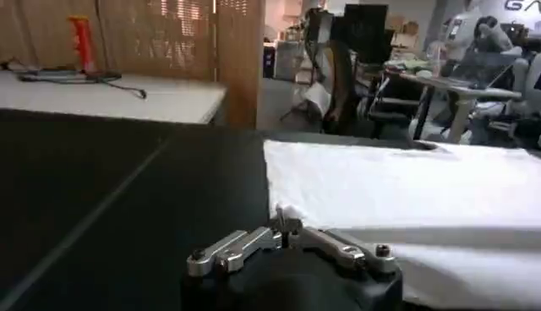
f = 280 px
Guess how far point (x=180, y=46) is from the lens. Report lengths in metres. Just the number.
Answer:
1.258
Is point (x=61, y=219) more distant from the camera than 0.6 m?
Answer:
no
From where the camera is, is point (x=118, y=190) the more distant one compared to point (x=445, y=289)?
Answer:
yes
